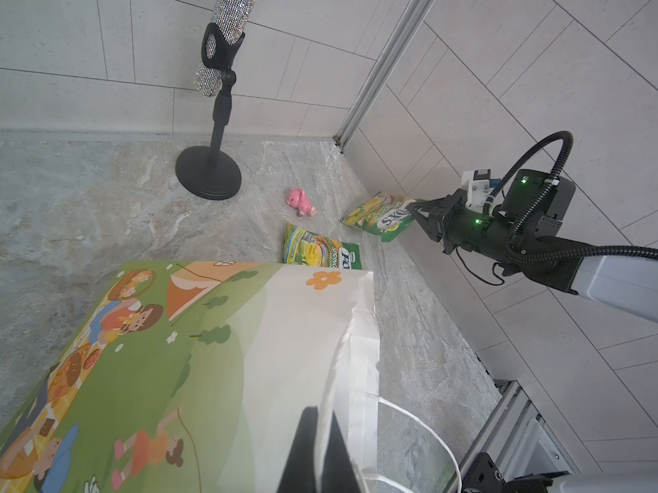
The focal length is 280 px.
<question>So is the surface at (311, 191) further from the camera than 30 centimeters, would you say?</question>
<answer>yes</answer>
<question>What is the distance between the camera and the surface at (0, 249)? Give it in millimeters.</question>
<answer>It's 305 millimeters away.</answer>
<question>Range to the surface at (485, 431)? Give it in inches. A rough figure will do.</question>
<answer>That's 20 inches.</answer>
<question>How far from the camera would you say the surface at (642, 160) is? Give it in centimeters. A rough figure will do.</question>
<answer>Estimated at 45 centimeters.</answer>
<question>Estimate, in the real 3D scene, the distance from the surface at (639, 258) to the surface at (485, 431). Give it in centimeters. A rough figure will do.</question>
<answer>Estimated: 37 centimeters.</answer>
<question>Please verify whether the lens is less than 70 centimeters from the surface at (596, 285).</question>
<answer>yes</answer>
